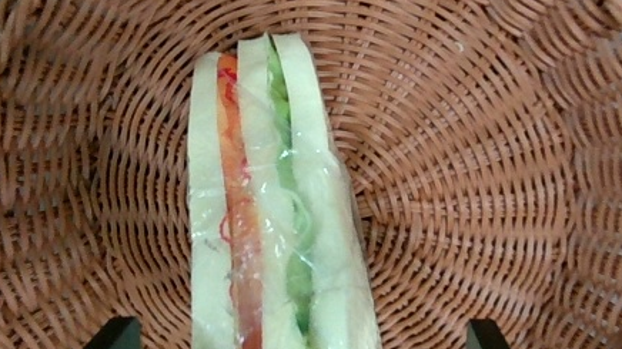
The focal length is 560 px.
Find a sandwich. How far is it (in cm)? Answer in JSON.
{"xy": [276, 271], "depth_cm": 16.2}
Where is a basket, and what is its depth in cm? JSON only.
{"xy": [531, 86], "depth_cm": 23.0}
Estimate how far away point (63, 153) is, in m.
0.242
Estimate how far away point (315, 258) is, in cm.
16.7
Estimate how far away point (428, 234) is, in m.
0.241
